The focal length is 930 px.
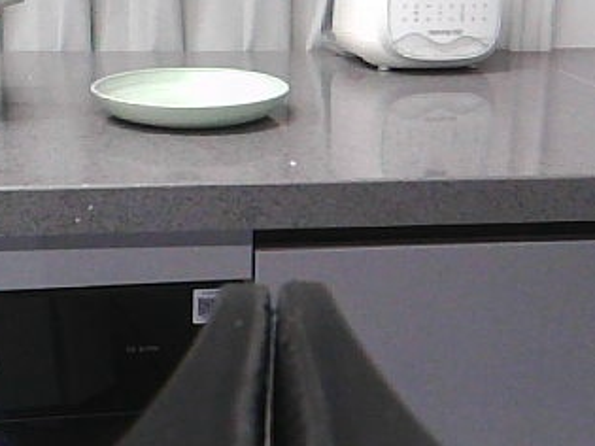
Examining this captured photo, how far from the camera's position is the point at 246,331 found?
0.338ft

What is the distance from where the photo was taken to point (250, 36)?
1342mm

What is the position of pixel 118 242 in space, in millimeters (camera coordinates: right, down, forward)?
(-138, 15, 729)

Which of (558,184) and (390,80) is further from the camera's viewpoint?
(390,80)

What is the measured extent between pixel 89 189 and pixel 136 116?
0.174 metres

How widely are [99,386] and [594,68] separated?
0.798 meters

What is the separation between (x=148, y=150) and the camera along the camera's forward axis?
80.0cm

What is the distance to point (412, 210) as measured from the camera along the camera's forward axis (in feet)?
2.439

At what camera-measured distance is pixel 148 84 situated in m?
0.974

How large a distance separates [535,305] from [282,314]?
0.713m

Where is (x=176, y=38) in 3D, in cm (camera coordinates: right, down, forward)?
(-17.3, -26.5, 132.5)

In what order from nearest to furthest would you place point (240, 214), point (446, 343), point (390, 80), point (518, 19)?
point (240, 214) → point (446, 343) → point (390, 80) → point (518, 19)

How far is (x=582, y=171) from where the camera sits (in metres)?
0.767

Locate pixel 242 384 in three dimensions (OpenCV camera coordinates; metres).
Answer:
(-0.005, 0.016, 0.093)

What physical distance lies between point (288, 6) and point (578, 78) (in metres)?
0.422

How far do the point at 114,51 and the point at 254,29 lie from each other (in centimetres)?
20.4

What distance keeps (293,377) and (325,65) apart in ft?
3.814

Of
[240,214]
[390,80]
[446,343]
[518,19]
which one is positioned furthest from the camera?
[518,19]

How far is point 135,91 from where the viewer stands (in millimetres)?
956

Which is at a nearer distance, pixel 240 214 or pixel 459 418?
pixel 240 214

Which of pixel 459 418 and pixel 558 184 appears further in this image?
pixel 459 418

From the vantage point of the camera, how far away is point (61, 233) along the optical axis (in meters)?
0.710

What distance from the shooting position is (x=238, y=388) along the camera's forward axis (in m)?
0.093
